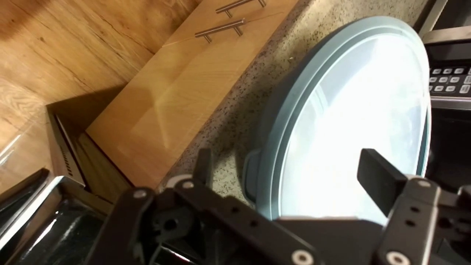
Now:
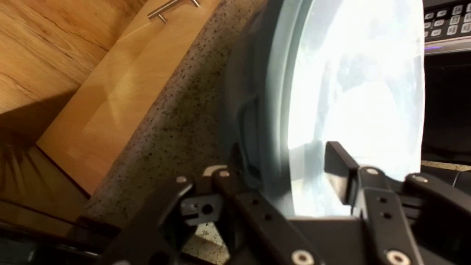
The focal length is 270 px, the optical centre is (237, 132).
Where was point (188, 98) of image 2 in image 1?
[227, 130]
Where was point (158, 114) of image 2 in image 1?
[203, 141]
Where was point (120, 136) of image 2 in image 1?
[166, 145]
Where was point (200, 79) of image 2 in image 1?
[238, 115]
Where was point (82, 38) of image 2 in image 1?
[133, 40]
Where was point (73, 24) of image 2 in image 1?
[126, 28]
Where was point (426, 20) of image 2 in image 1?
[444, 75]
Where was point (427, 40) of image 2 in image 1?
[441, 94]
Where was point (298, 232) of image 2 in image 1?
on the gripper
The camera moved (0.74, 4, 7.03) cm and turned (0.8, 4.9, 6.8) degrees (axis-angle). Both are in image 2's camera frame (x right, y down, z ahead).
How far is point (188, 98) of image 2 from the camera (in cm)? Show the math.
Match in image 1: (227, 130)
Lens distortion: small
Corrected for the turn = (227, 130) rotated by (-0.8, -4.9, -6.8) degrees = (204, 136)
Parallax in y = 136 − 98 = 38 px
Pixels from centre = 136 − 132 = 4 px
Depth = (focal length × move down − pixels from centre × move ahead) ÷ parallax = (270 × 4 − 4 × 7.03) ÷ 38 = (1080 − 28.12) ÷ 38 = 1051.88 ÷ 38 = 27.7 cm
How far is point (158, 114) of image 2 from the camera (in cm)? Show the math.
Match in image 1: (203, 141)
Lens distortion: small
Corrected for the turn = (203, 141) rotated by (-0.8, -4.9, -6.8) degrees = (181, 150)
Parallax in y = 150 − 114 = 36 px
Pixels from centre = 150 − 132 = 18 px
Depth = (focal length × move down − pixels from centre × move ahead) ÷ parallax = (270 × 4 − 18 × 7.03) ÷ 36 = (1080 − 126.54) ÷ 36 = 953.46 ÷ 36 = 26.5 cm
